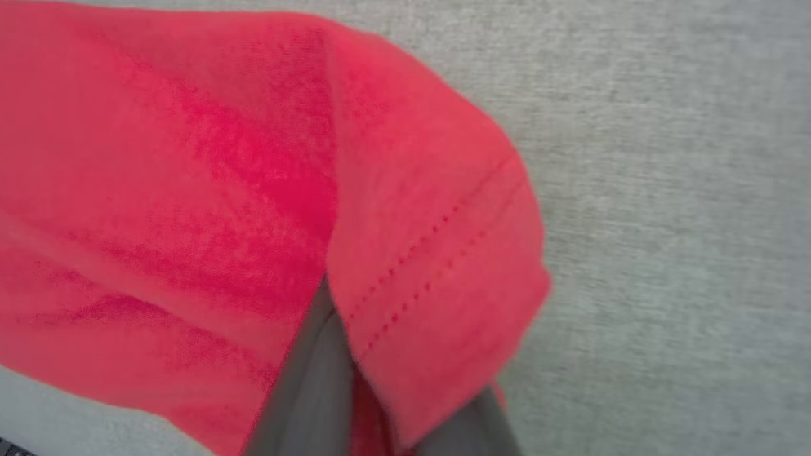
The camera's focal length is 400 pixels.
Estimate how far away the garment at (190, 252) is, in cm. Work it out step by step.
True span ≈ 14.5 cm
Edge pixels: (181, 428), (203, 12)
Apparent span = sqrt((203 - 181)^2 + (428 - 12)^2) = 417 px
Depth = focal length * true span / apparent span = 400 * 14.5 / 417 = 13.9 cm
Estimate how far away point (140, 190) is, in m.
0.139
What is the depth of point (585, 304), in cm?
10.5
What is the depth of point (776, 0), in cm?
9.2
